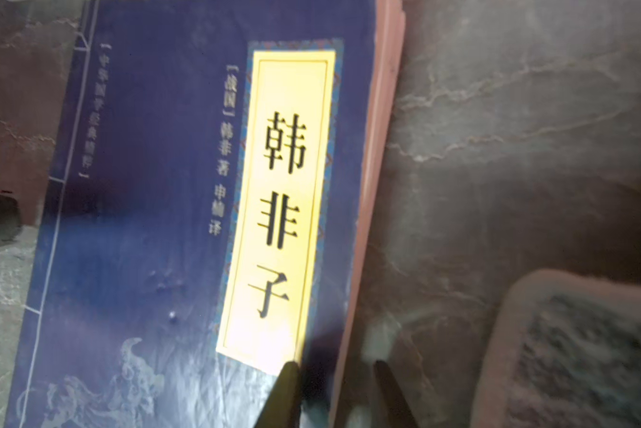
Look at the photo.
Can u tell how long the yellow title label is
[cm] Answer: 9.1 centimeters
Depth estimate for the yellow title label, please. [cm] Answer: 10.0 centimeters
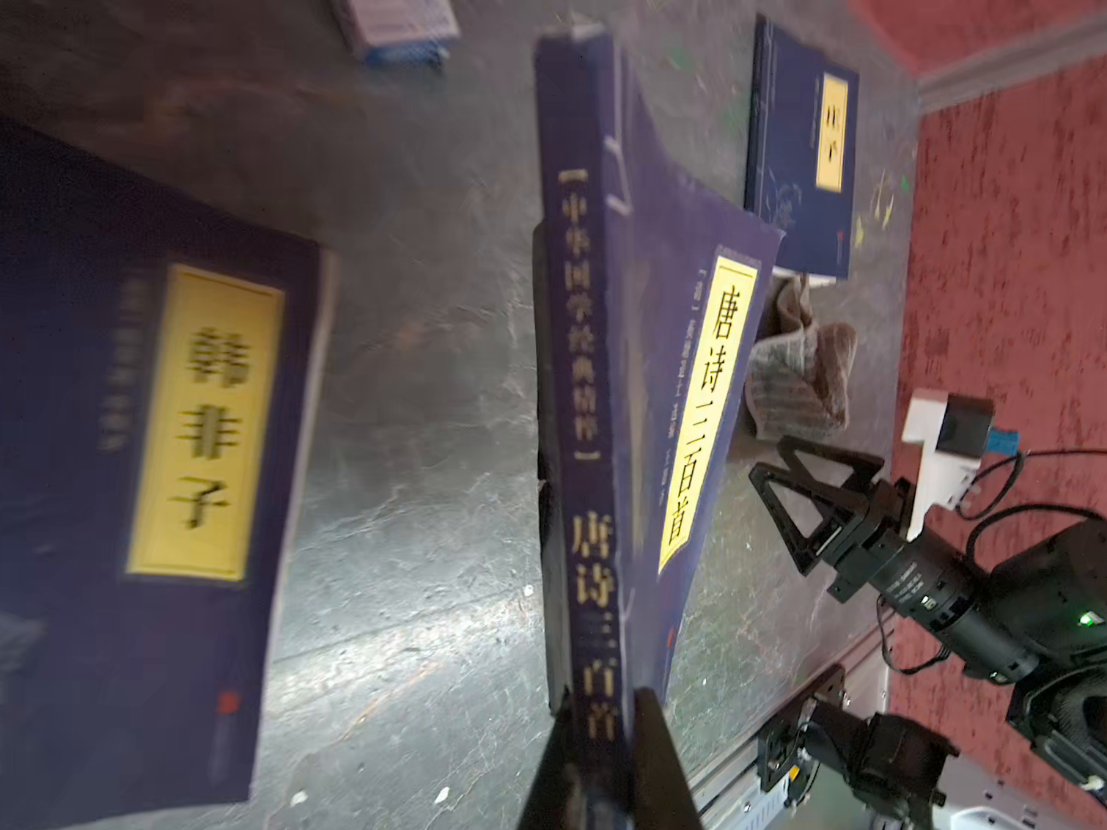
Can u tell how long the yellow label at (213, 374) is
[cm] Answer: 9.2 centimeters
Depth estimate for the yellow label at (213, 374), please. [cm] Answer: 16.0 centimeters
